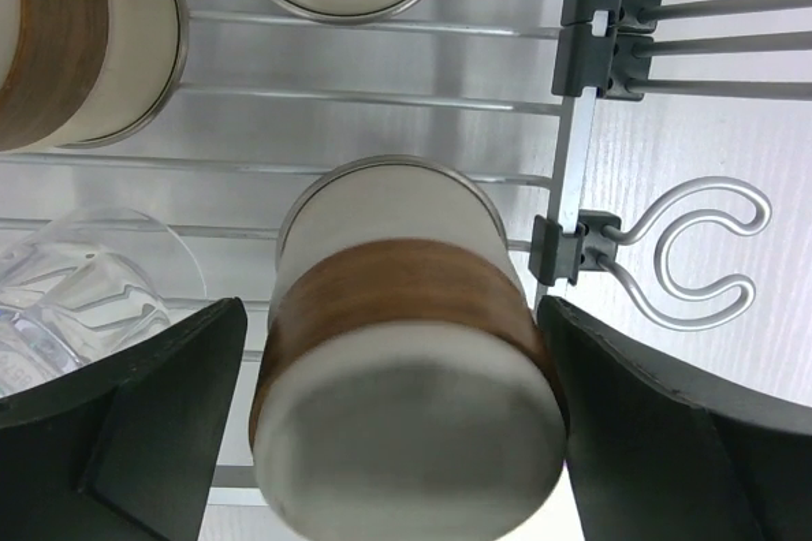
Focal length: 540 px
Query: Camera view: the dish rack at (350, 97) left or right of the gripper?
Result: left
Query: Looking down the gripper's axis, how far ahead of the tips is the dish rack at (350, 97) (centimeters)?
Result: 9.9 cm
Query: what sideways move puts the gripper in line with the brown-banded cream cup at (406, 365) (centimeters)?
Result: 0.3 cm right
